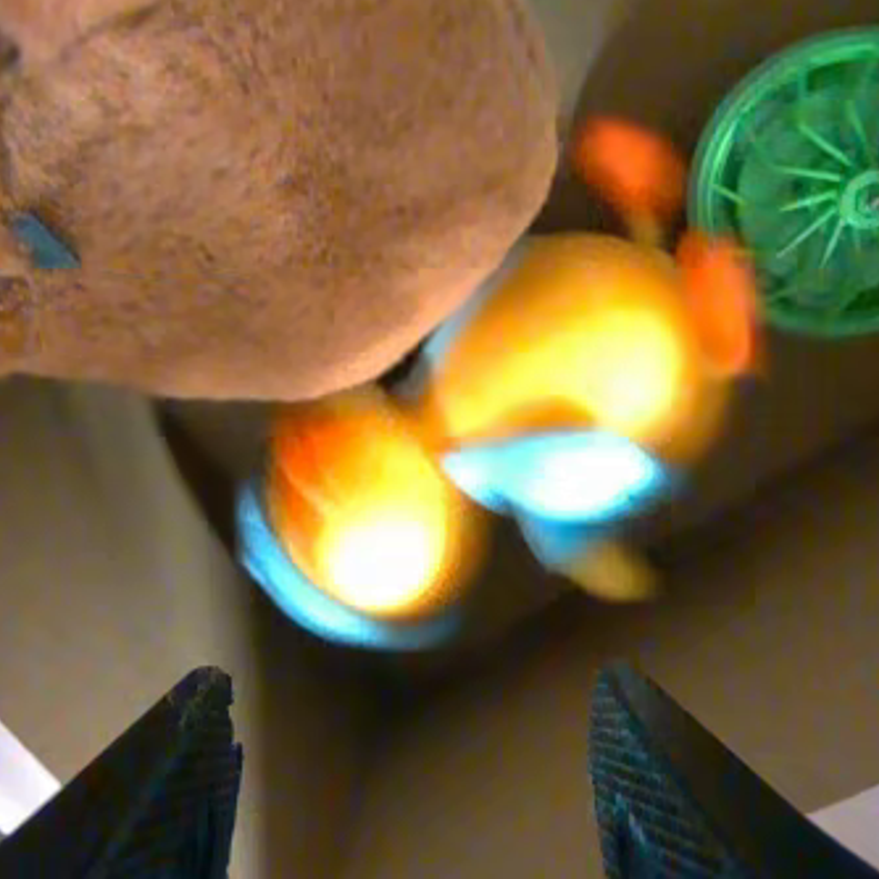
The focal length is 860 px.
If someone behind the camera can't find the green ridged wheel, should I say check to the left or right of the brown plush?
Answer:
right
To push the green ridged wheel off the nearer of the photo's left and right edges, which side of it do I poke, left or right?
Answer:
left
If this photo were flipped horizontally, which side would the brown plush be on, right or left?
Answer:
right
